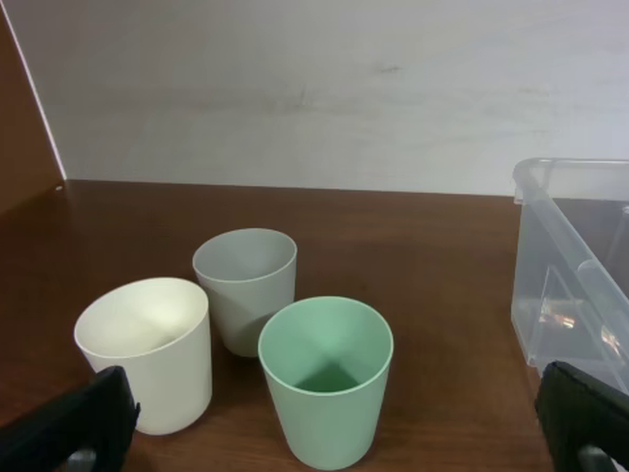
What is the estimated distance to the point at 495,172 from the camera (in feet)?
1.917

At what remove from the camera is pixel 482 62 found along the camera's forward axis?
52.5cm

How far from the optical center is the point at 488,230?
20.03 inches

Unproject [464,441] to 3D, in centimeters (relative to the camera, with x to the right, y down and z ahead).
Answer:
(9.7, 13.3, 26.8)

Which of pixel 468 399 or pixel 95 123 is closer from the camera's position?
pixel 468 399

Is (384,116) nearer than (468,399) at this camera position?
No

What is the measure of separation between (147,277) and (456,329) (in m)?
0.316

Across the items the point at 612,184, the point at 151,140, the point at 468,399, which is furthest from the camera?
the point at 151,140

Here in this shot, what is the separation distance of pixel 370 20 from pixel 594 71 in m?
0.286

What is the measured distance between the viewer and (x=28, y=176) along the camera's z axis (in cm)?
66.5

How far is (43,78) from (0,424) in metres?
0.542

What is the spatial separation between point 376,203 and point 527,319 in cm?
29.9

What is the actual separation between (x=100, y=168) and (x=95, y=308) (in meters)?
0.506

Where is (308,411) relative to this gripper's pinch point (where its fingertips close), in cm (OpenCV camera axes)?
(-0.8, 5.8, 12.7)

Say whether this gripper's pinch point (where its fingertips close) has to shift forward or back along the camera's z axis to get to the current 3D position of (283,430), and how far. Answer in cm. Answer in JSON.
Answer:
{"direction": "forward", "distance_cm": 16.5}

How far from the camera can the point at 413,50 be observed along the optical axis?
1.757ft

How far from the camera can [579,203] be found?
0.336 meters

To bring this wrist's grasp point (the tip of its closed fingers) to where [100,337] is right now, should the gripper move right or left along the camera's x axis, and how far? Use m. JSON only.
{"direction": "left", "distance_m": 0.140}

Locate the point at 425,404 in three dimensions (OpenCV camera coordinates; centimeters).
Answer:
(7.8, 11.9, 29.4)

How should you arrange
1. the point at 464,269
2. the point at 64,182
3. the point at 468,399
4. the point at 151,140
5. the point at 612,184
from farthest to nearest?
the point at 64,182 > the point at 151,140 > the point at 464,269 > the point at 612,184 > the point at 468,399

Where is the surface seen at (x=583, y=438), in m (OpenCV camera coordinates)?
(0.051, 0.038, 0.077)

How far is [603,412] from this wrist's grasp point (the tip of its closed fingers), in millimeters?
52

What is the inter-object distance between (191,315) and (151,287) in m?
0.034

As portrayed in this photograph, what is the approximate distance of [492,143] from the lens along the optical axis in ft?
1.863

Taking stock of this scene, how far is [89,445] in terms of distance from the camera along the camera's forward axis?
0.269 feet

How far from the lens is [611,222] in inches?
13.19
